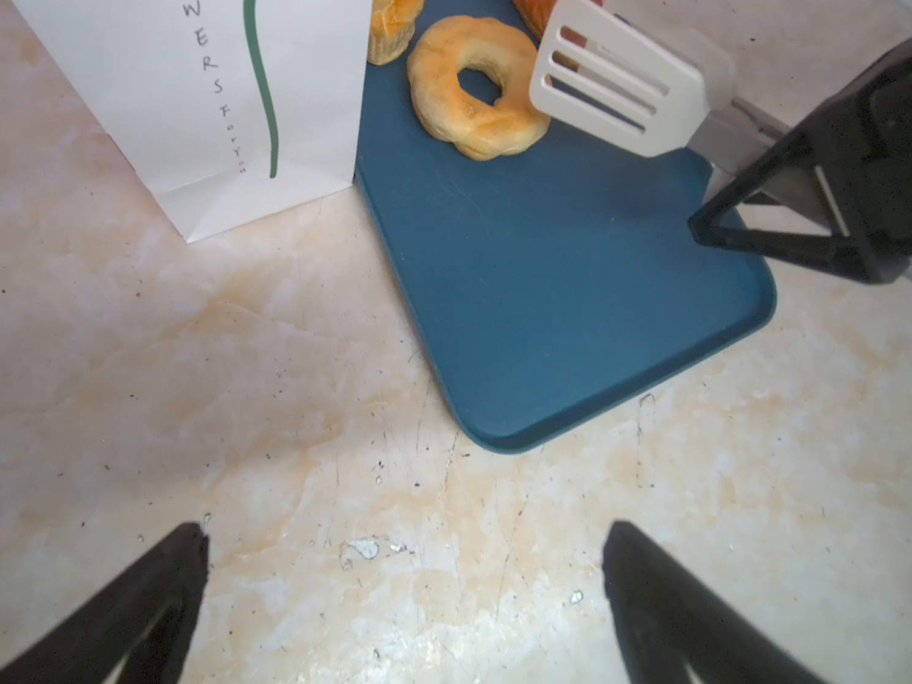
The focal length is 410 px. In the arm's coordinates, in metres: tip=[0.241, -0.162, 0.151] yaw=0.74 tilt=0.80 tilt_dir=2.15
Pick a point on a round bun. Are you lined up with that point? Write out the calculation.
Round bun: at (463, 42)
Where the gripper would land if lowered straight down: (356, 499)
Gap right in the picture ≈ 0.060 m
Gap up in the picture ≈ 0.272 m
Picture right, in the arm's axes = (cos(yaw), sin(yaw)) = (cos(0.74), sin(0.74)) = (0.738, 0.674)
Picture up, in the arm's axes = (-sin(yaw), cos(yaw)) = (-0.674, 0.738)
Move = gap right × picture right + gap up × picture up = 0.060 × (0.738, 0.674) + 0.272 × (-0.674, 0.738) = (-0.139, 0.241) m
New position = tip + move = (0.241, -0.162) + (-0.139, 0.241) = (0.102, 0.079) m
Distance to move = √((-0.139)² + 0.241²) = 0.278 m
Lined up (within 0.02 m)? 0.278 ≥ 0.02, so no
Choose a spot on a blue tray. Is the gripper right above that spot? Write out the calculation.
Blue tray: at (568, 296)
Where the gripper would land if lowered straight down: (356, 499)
Gap right in the picture ≈ 0.139 m
Gap up in the picture ≈ 0.117 m
Picture right, in the arm's axes = (cos(yaw), sin(yaw)) = (cos(0.74), sin(0.74)) = (0.738, 0.674)
Picture up, in the arm's axes = (-sin(yaw), cos(yaw)) = (-0.674, 0.738)
Move = gap right × picture right + gap up × picture up = 0.139 × (0.738, 0.674) + 0.117 × (-0.674, 0.738) = (0.024, 0.180) m
New position = tip + move = (0.241, -0.162) + (0.024, 0.180) = (0.265, 0.018) m
Distance to move = √(0.024² + 0.180²) = 0.182 m
Lined up (within 0.02 m)? 0.182 ≥ 0.02, so no
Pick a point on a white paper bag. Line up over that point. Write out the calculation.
White paper bag: at (137, 20)
Where the gripper would land if lowered straight down: (356, 499)
Gap right in the picture ≈ -0.083 m
Gap up in the picture ≈ 0.141 m
Picture right, in the arm's axes = (cos(yaw), sin(yaw)) = (cos(0.74), sin(0.74)) = (0.738, 0.674)
Picture up, in the arm's axes = (-sin(yaw), cos(yaw)) = (-0.674, 0.738)
Move = gap right × picture right + gap up × picture up = -0.083 × (0.738, 0.674) + 0.141 × (-0.674, 0.738) = (-0.156, 0.048) m
New position = tip + move = (0.241, -0.162) + (-0.156, 0.048) = (0.085, -0.114) m
Distance to move = √((-0.156)² + 0.048²) = 0.163 m
Already lined up (within 0.02 m)? 0.163 ≥ 0.02, so no
